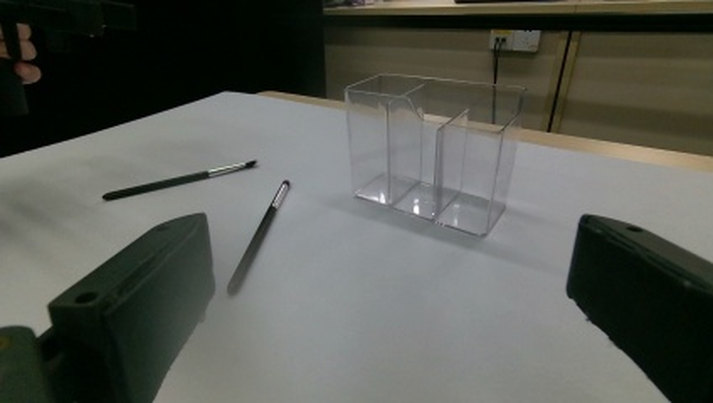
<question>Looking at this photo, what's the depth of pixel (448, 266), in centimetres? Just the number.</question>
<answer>25.4</answer>
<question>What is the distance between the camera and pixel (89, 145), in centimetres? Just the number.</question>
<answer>50.2</answer>
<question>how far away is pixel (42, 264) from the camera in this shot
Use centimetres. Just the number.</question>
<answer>28.1</answer>
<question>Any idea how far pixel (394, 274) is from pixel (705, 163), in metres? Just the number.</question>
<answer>0.396</answer>
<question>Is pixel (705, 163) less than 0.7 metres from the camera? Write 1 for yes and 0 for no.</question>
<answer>1</answer>
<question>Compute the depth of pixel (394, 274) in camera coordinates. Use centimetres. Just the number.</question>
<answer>25.1</answer>
